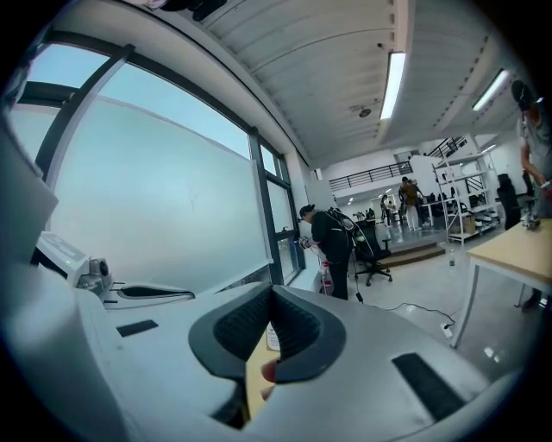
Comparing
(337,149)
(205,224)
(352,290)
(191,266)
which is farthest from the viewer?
(337,149)

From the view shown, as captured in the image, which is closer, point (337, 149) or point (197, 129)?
point (197, 129)

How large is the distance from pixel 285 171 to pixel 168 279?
2.35m

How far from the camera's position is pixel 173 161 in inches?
27.62

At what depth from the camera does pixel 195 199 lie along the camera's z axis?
2.686 ft

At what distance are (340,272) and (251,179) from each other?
1.54m

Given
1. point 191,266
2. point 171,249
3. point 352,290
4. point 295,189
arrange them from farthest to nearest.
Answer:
point 295,189
point 352,290
point 191,266
point 171,249

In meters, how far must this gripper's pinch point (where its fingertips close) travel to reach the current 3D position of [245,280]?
1.11

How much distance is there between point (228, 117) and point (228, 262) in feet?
5.24

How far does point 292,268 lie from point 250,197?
1.33m

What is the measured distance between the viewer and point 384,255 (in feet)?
5.32

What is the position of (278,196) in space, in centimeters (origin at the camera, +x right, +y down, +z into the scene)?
(8.1, -36.3, 194.3)

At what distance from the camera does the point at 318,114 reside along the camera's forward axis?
1766 mm

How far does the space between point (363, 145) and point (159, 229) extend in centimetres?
399.1

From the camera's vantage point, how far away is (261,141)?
6.103 feet

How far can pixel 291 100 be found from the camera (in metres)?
1.48

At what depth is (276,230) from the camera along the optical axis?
5.582 ft

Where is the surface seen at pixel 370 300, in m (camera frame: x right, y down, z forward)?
(1.236, 1.018, 1.265)

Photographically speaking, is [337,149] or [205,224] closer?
[205,224]

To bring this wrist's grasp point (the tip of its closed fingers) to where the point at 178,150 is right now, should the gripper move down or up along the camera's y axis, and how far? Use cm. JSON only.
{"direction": "up", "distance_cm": 54.6}

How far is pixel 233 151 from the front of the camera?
125.5 centimetres

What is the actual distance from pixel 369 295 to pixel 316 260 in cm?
95.6

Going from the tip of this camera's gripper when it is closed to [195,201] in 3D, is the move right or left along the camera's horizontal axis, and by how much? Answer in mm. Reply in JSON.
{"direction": "left", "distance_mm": 525}

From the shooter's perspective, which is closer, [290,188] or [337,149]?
[290,188]

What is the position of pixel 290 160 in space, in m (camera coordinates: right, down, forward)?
(0.336, -1.160, 2.363)

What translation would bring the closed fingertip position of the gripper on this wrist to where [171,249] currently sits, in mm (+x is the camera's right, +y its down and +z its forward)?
(-569, 114, 515)

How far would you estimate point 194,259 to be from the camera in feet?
2.41
